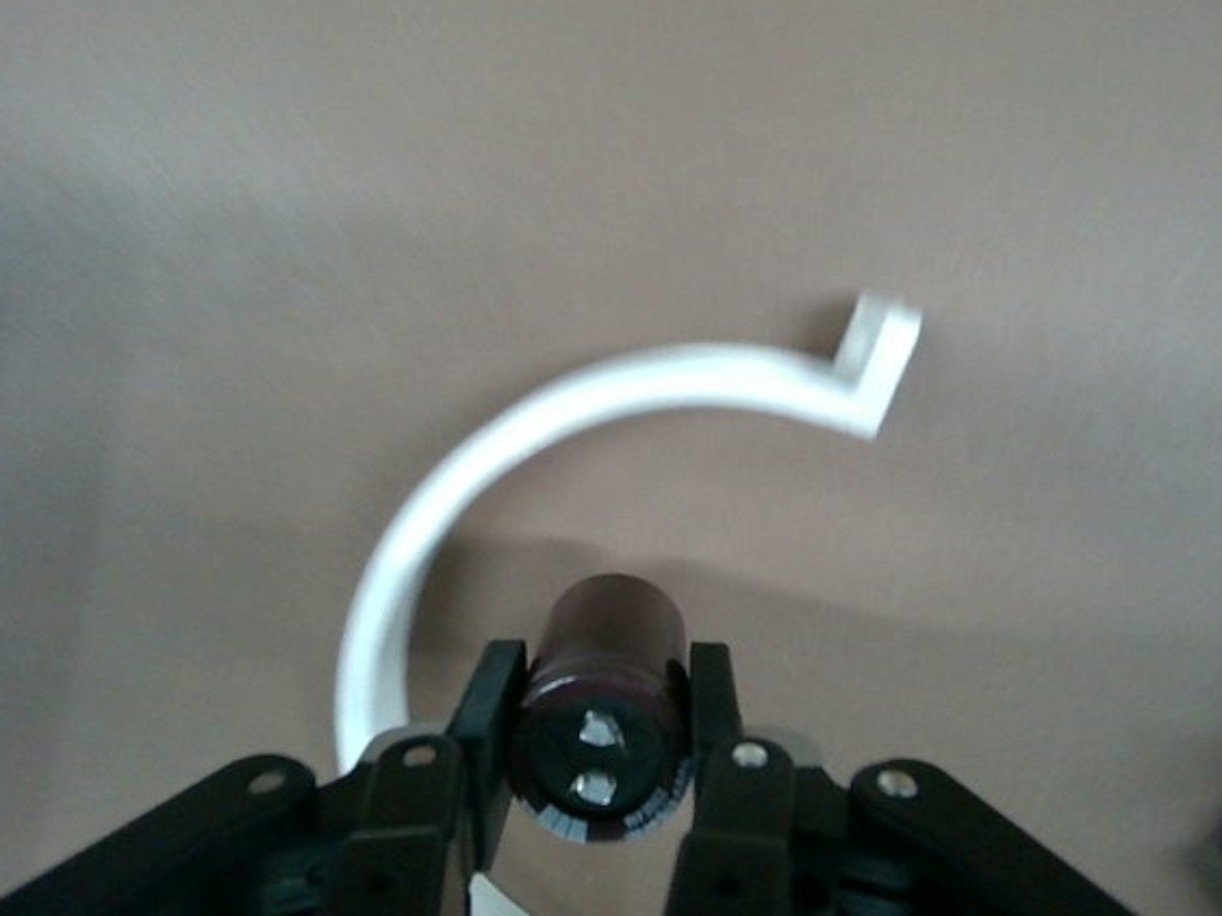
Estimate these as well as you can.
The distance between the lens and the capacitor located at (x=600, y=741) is 0.131 meters.
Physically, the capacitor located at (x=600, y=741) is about 0.049 meters in length.
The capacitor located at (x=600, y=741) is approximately 0.026 meters in width.
